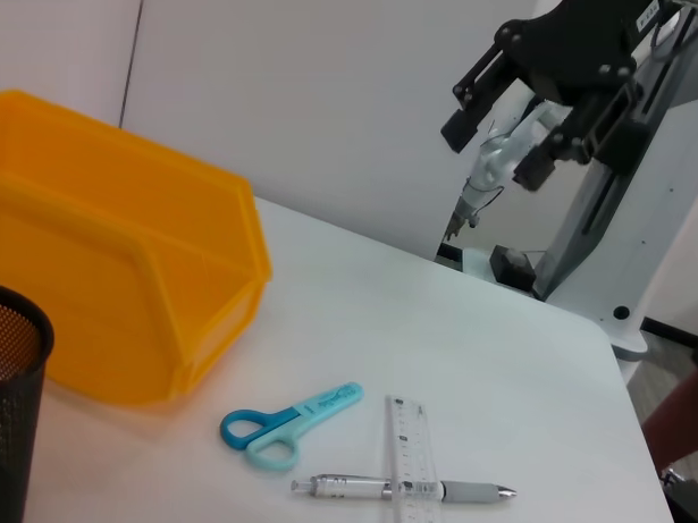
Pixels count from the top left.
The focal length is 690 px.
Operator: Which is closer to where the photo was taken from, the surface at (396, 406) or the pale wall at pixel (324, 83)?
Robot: surface at (396, 406)
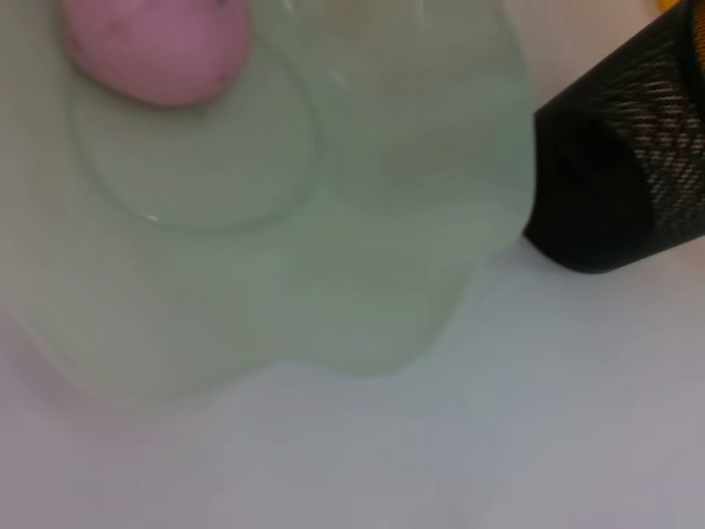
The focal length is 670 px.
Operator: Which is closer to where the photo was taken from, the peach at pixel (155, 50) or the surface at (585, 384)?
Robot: peach at pixel (155, 50)
